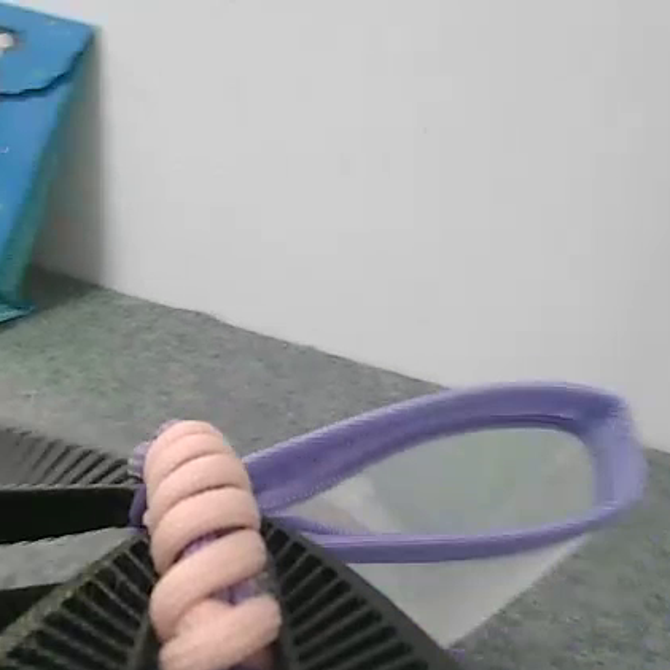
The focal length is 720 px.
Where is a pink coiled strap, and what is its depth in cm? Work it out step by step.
Pixel: (194, 476)
Edge pixels: (153, 561), (261, 540)
Size in pixels = √((261 − 153)² + (561 − 540)²) = 110 px
Actual size ≈ 1.6 cm
Depth = focal length × actual size / size in pixels = 720 × 1.6 / 110 = 10.5 cm
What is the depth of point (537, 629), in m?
0.367
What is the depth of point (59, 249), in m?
0.693
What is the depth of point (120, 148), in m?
0.613
